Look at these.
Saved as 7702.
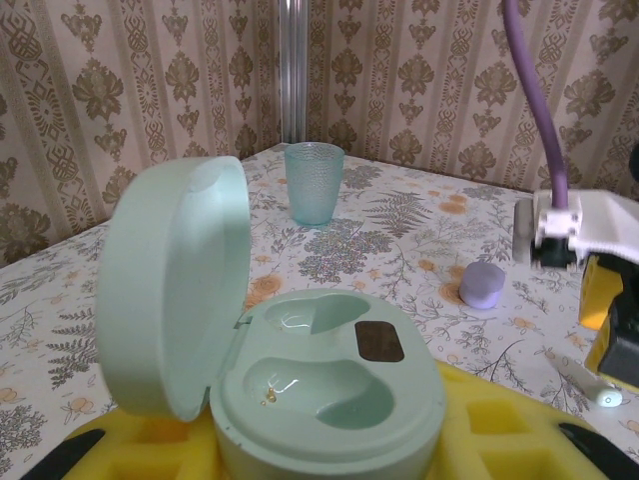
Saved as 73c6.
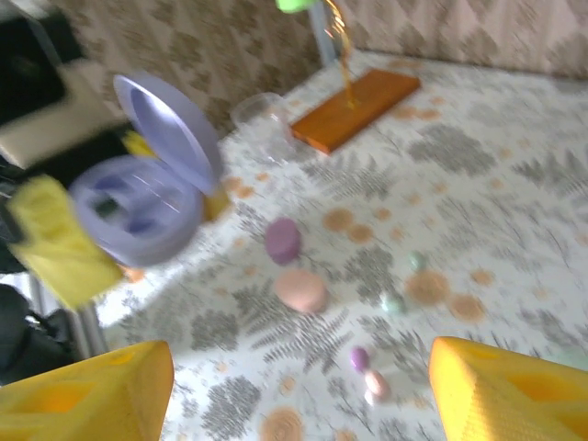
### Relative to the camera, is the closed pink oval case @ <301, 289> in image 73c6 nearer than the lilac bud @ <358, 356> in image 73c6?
no

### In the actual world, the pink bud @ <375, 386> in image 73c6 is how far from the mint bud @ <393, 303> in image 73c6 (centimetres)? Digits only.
8.2

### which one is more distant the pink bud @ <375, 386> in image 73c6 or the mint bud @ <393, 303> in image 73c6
mint bud

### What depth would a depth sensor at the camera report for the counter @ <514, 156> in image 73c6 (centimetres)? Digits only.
44.3

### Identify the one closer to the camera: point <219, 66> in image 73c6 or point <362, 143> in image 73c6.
point <362, 143> in image 73c6

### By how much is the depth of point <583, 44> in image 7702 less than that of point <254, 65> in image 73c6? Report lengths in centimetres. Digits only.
19.1

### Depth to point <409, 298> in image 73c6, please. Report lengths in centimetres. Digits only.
36.3

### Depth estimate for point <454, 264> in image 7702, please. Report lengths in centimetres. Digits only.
46.3

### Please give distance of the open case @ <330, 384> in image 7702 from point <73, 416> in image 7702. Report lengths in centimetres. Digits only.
29.0

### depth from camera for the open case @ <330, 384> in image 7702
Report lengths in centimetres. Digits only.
6.9

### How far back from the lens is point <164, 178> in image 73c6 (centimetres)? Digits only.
14.1

